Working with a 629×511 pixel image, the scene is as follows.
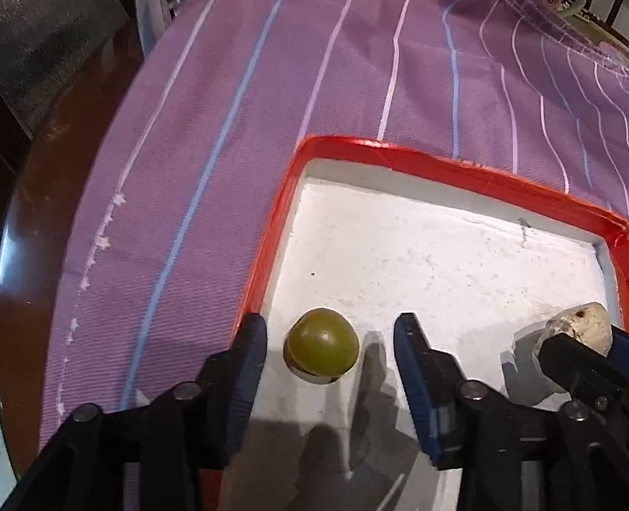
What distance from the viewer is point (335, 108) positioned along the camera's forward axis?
0.182m

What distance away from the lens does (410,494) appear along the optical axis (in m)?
0.119

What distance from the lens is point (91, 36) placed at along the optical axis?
1.284 ft

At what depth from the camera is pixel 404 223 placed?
172mm

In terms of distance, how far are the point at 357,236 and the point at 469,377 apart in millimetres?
85

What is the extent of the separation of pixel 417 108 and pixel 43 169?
0.900 ft

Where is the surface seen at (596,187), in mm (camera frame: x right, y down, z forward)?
(206, -46, 197)

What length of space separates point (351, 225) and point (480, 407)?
114mm

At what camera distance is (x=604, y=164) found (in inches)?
8.28

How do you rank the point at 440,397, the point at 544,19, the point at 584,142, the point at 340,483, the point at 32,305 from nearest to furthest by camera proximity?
the point at 440,397 → the point at 340,483 → the point at 32,305 → the point at 584,142 → the point at 544,19

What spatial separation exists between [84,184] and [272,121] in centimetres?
14.4

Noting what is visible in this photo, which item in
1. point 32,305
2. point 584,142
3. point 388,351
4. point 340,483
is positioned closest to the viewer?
point 340,483

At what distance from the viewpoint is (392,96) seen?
184 millimetres

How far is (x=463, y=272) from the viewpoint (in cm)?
16.3

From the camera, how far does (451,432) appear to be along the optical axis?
69mm

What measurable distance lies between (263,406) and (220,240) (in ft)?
0.253

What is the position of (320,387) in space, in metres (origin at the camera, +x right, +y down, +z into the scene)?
(0.002, 0.054, 0.138)

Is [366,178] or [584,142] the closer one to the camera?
[366,178]

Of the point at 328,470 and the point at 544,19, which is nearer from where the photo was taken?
the point at 328,470

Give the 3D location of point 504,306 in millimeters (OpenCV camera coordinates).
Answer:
(93, 26, 156)

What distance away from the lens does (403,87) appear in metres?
0.187

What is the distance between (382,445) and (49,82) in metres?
0.563

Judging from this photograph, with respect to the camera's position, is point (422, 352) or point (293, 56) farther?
point (293, 56)
